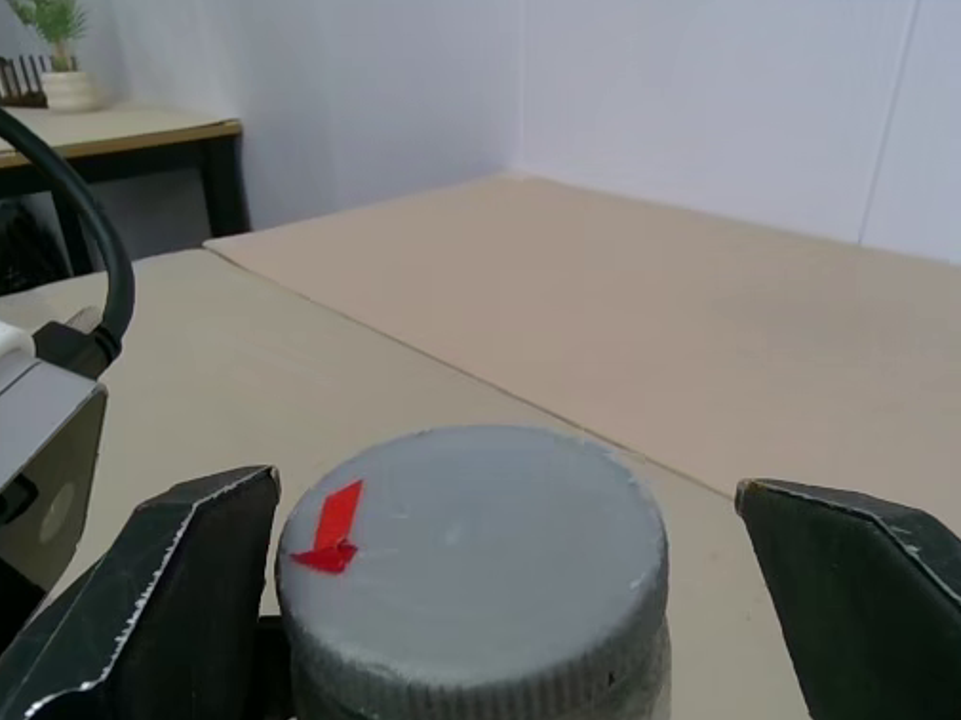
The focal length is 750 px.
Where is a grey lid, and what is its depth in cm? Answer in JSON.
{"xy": [497, 595], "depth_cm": 7.7}
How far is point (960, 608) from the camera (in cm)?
6.3
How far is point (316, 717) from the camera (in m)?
0.080
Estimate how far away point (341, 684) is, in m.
0.073
